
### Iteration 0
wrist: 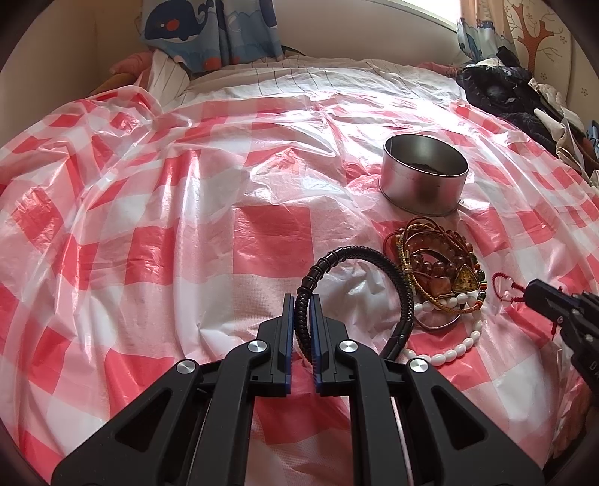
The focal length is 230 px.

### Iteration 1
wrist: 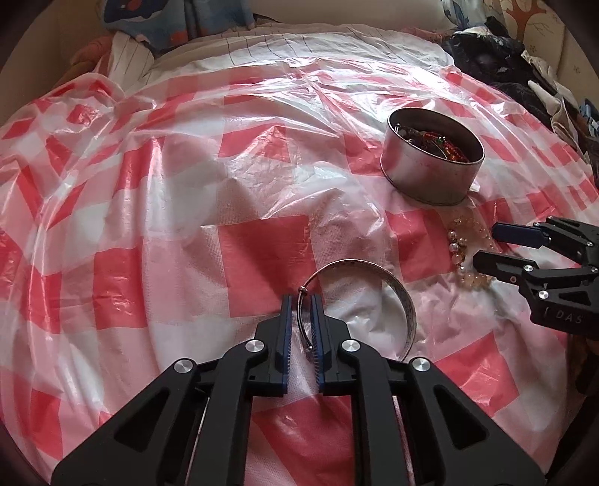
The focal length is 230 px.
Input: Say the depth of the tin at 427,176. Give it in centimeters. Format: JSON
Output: {"result_cm": 15.8}
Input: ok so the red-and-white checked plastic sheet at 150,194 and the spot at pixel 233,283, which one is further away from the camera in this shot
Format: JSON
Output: {"result": "red-and-white checked plastic sheet at 150,194"}
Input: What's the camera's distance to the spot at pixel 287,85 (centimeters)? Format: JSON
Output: {"result_cm": 27.1}
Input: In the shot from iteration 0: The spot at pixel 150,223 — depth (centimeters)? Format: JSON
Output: {"result_cm": 17.5}
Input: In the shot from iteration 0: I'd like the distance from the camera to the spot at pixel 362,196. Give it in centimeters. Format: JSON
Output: {"result_cm": 22.4}
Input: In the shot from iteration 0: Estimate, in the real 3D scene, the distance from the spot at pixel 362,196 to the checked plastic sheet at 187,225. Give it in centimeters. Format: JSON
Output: {"result_cm": 16.6}
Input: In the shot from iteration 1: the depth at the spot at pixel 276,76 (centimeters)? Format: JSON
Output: {"result_cm": 31.5}
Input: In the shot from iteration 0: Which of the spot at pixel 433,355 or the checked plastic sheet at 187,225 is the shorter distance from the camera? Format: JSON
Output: {"result": "spot at pixel 433,355"}
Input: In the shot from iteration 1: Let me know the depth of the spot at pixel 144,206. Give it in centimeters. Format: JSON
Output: {"result_cm": 13.5}
